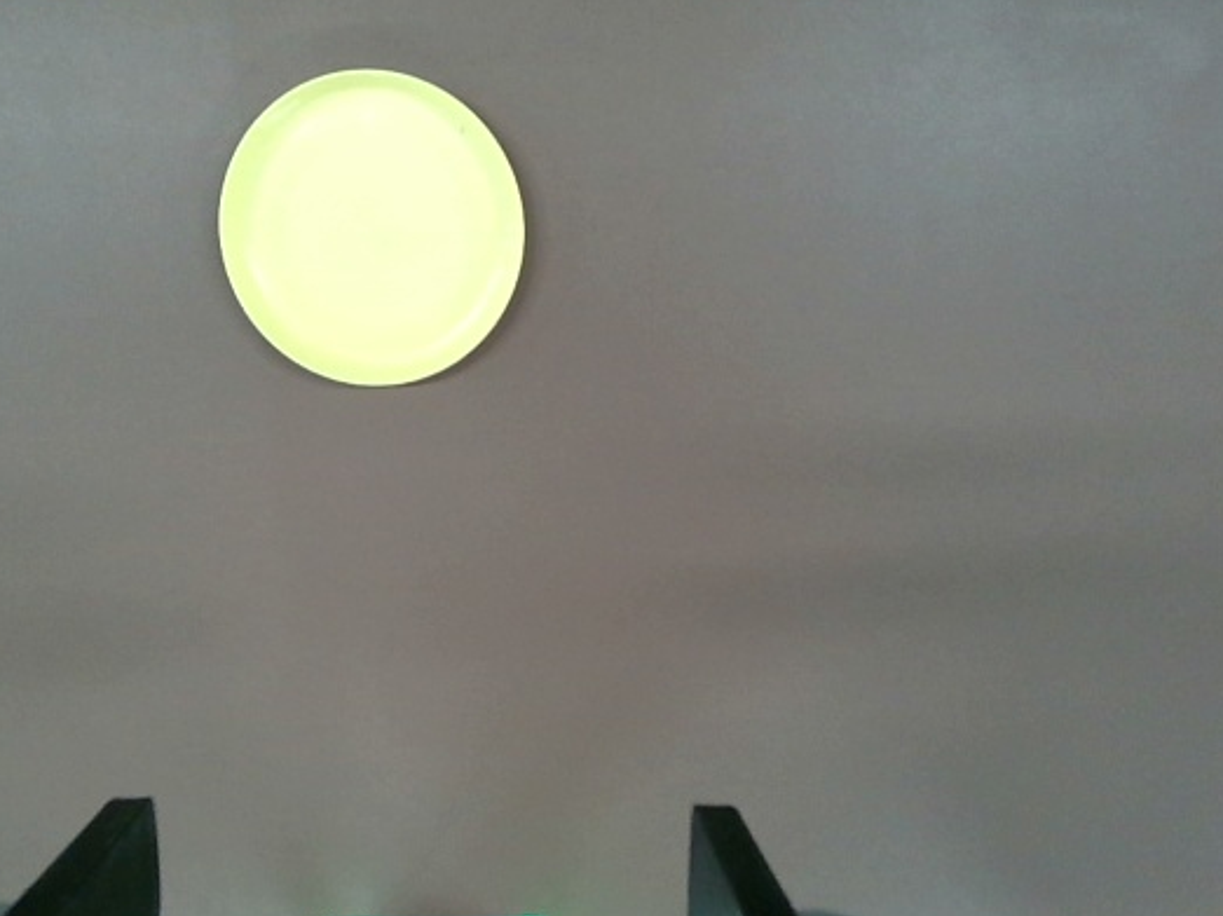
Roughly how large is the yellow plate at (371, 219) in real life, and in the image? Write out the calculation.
Real size: about 18.5 cm
Edge pixels: (260, 116), (482, 338)
Apparent size = sqrt((482 - 260)^2 + (338 - 116)^2) = 314 px
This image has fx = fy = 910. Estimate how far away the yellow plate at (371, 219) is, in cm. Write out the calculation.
Depth = focal length * real size / apparent size = 910 * 18.5 / 314 = 53.6 cm
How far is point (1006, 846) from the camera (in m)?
0.687
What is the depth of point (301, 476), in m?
0.610
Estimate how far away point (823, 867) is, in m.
0.693
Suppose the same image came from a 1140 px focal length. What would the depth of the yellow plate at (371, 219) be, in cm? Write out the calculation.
Depth = focal length * real size / apparent size = 1140 * 18.5 / 314 = 67.2 cm
